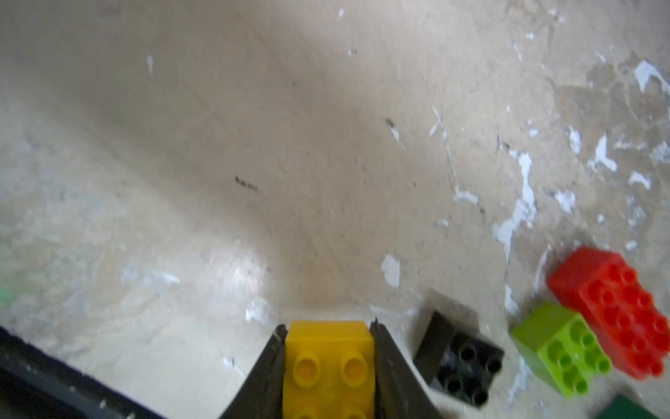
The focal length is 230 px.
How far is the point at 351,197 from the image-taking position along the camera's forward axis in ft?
0.43

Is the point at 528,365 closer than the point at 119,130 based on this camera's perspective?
No

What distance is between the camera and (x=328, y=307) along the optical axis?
131mm

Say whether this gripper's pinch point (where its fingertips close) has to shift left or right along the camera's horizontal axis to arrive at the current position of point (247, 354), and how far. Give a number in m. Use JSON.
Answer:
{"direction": "left", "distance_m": 0.046}

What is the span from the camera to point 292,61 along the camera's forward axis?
0.416 feet

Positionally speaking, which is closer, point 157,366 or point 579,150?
point 157,366

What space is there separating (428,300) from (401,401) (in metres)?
0.09

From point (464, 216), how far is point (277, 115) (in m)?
0.12

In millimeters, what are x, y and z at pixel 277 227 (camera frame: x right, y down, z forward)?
(-30, 11, 128)

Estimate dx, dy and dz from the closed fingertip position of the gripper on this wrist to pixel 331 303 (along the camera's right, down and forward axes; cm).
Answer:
(-0.1, 0.1, 3.6)

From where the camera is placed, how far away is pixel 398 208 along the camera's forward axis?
134mm

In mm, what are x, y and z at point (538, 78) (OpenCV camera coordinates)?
(124, -72, 141)

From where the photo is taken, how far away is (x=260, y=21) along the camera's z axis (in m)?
0.12

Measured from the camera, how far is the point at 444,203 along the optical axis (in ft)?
0.45

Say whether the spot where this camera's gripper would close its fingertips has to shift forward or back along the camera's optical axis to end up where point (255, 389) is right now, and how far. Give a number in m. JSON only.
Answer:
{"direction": "back", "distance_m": 0.032}

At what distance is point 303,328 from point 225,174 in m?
0.08

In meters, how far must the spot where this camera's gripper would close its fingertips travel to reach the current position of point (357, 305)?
0.04

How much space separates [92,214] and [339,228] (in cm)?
12.6

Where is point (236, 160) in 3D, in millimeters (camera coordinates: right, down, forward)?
(-51, -23, 125)

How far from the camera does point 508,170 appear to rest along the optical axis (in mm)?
140

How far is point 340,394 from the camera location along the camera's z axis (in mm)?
75

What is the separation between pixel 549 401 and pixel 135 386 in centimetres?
24.1

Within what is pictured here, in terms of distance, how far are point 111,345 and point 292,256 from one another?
10.1 centimetres

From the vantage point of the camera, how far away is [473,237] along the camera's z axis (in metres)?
0.14
